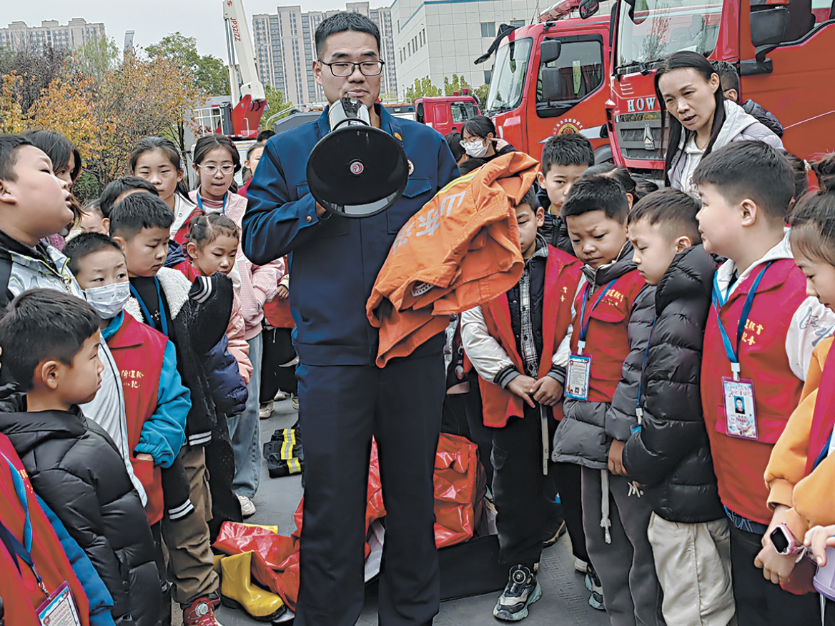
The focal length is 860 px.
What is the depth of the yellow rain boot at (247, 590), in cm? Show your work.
Endpoints: (224, 555), (267, 620)
Real span ≈ 33.0 cm
Span in the image = √((267 - 224)² + (620 - 555)²) = 78 px
Depth = focal length · real span / span in the image = 860 · 33.0 / 78 = 363.8 cm
